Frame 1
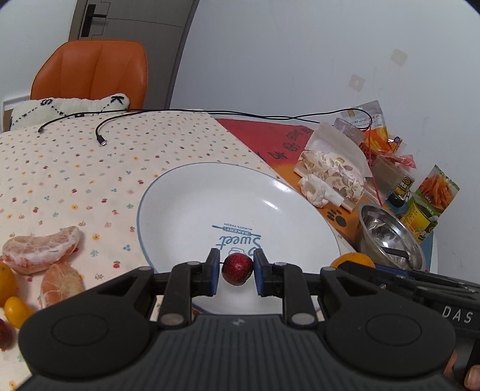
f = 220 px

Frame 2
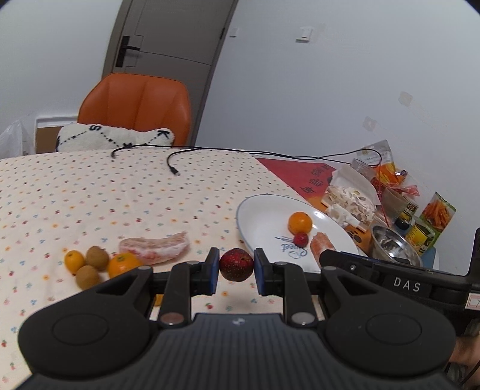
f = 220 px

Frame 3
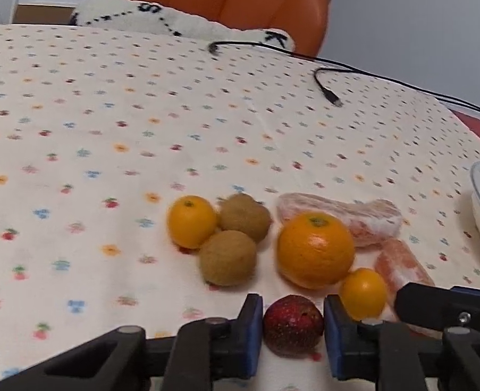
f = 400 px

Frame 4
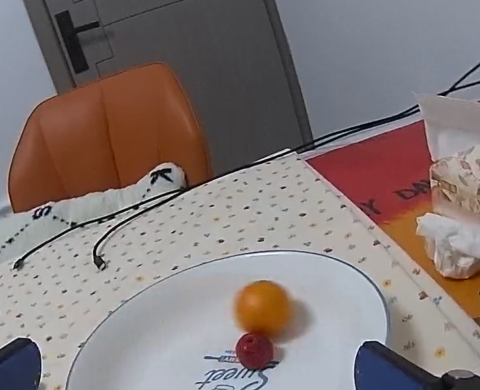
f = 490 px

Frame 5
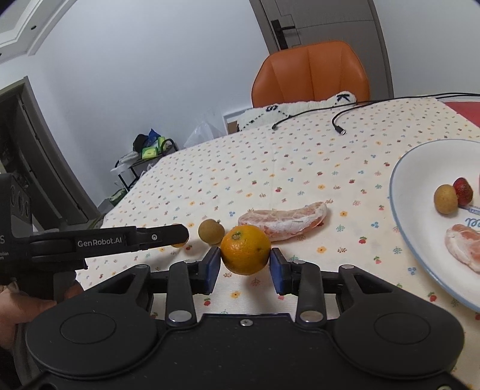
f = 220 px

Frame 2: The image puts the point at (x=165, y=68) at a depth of 139.2 centimeters.
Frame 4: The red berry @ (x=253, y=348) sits 29.8 centimeters from the camera.
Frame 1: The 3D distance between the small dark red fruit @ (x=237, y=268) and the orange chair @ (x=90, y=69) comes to 87.2 centimeters.
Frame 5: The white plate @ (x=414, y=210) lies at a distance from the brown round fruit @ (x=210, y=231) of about 18.9 centimeters.
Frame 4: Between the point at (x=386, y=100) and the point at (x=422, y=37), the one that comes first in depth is the point at (x=422, y=37).
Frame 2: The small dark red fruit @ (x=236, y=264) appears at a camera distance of 13.7 centimeters.
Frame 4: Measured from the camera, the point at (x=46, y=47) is 162.6 centimeters away.
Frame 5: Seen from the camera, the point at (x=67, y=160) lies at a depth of 209.4 centimeters.
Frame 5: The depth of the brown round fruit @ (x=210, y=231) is 21.8 centimeters.
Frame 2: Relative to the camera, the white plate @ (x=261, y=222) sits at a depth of 35.6 centimeters.
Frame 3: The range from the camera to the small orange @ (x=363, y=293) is 17.2 centimeters.
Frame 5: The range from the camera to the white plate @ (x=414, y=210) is 14.8 centimeters.
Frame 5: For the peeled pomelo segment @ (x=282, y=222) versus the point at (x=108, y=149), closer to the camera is the peeled pomelo segment @ (x=282, y=222).
